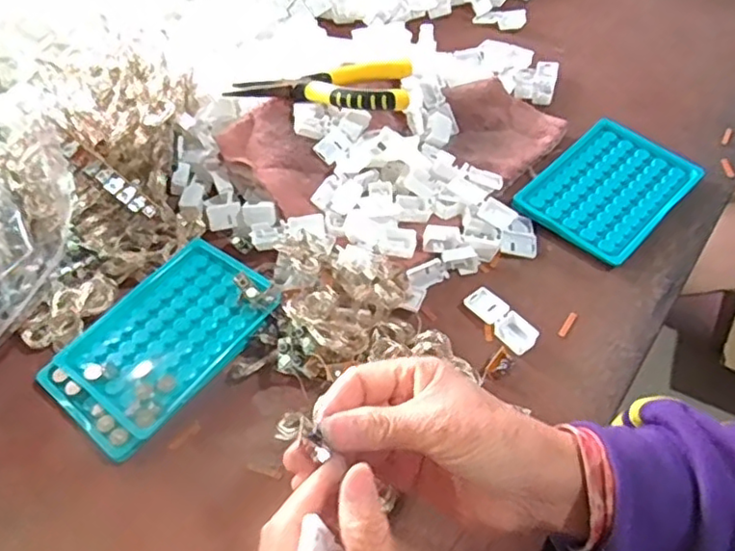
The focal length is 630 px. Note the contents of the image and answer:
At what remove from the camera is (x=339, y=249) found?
0.466m

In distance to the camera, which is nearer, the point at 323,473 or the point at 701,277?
the point at 323,473

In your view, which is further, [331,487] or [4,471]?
[4,471]

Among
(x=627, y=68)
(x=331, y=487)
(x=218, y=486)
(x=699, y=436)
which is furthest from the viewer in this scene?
(x=627, y=68)

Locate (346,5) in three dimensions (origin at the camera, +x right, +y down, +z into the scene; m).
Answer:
(-0.023, -0.296, 0.690)

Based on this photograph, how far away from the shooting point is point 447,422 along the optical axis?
0.955 feet

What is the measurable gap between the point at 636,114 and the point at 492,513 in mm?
420

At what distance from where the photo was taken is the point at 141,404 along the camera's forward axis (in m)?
0.395

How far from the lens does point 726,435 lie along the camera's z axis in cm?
32.0

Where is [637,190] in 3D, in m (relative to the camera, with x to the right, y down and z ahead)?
(0.218, -0.069, 0.509)

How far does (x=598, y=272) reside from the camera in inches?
18.38

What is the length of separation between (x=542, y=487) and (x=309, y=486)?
108mm

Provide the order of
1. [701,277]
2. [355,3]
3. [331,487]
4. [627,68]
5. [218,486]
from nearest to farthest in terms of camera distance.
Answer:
1. [331,487]
2. [218,486]
3. [627,68]
4. [355,3]
5. [701,277]

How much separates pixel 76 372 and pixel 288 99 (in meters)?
0.271

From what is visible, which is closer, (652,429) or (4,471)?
(652,429)

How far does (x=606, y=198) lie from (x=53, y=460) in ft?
1.443

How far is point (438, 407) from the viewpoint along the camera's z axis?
297 millimetres

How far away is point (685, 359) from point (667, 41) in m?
0.767

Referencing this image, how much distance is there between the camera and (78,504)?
0.379 meters

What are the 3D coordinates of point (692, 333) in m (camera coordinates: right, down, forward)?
(0.640, 0.115, 1.242)

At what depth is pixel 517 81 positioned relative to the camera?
0.607 metres

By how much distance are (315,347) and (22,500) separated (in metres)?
0.199

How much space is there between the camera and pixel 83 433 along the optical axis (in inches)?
15.92
